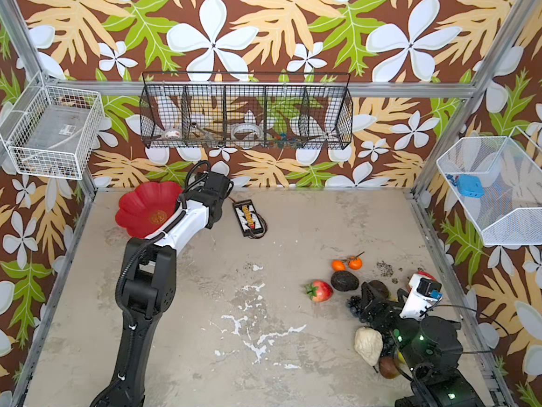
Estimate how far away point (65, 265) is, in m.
1.076
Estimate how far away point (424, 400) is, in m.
0.579
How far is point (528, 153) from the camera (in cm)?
78.1
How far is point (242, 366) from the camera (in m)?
0.853
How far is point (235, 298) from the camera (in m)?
0.962
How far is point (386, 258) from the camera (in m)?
1.056
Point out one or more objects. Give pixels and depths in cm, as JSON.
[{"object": "red apple with leaf", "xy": [318, 291], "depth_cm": 93.0}, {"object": "dark avocado", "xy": [343, 281], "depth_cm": 94.3}, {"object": "orange tangerines on twig", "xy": [355, 262], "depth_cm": 101.1}, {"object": "brown round fruit", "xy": [389, 369], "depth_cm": 80.4}, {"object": "blue object in basket", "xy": [469, 185], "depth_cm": 87.2}, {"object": "dark purple mangosteen", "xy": [379, 288], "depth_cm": 93.4}]
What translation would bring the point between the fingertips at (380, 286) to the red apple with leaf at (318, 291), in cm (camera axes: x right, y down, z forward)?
-10.7, 4.0, 14.8
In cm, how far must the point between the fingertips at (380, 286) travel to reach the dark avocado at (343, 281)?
16.5
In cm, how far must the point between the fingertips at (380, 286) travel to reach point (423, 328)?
20.4
